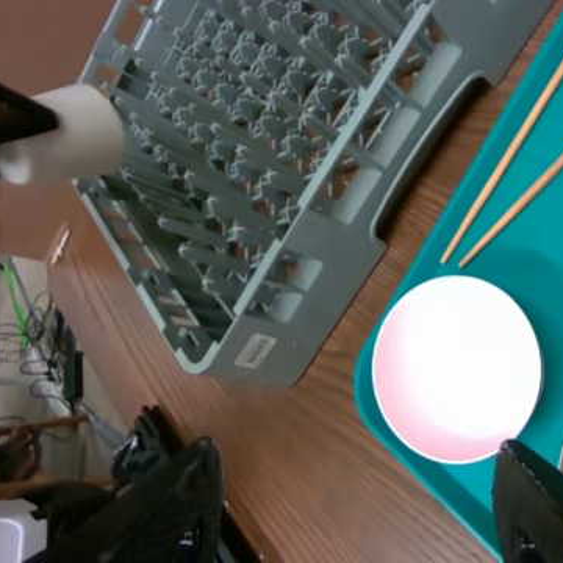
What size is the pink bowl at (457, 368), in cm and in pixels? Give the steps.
Real span ≈ 12.0 cm
Edge pixels: (457, 276), (457, 463)
Span in pixels = 463 − 276 = 187 px
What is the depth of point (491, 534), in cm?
33.0
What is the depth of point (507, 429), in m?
0.307
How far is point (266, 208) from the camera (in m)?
0.537
